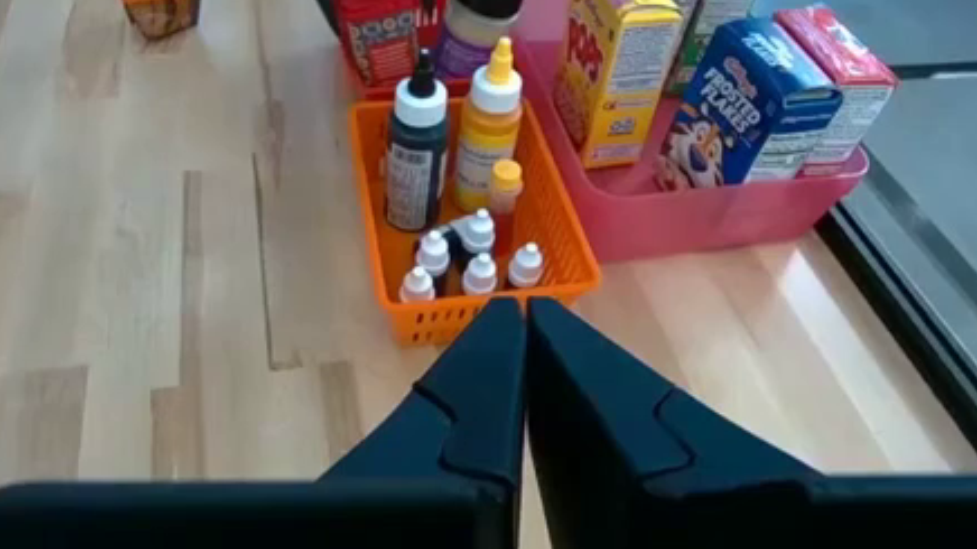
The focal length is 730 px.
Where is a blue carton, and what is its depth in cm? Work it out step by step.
Location: (758, 106)
Edges: (719, 184), (792, 38)
Size in the image = sqrt((792 - 719)^2 + (184 - 38)^2) = 163 px
Actual size ≈ 9.0 cm
Depth = focal length * actual size / size in the image = 730 * 9.0 / 163 = 40.3 cm
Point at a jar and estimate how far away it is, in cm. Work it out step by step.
Location: (485, 1)
Edges: (447, 7), (508, 30)
Size in the image = sqrt((508 - 447)^2 + (30 - 7)^2) = 65 px
Actual size ≈ 4.1 cm
Depth = focal length * actual size / size in the image = 730 * 4.1 / 65 = 46.0 cm
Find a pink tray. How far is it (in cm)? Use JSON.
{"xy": [644, 222], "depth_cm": 42.2}
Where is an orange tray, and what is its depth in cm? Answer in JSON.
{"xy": [431, 323], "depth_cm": 37.2}
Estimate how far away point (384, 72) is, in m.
0.47
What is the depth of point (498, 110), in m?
0.40
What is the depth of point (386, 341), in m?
0.40
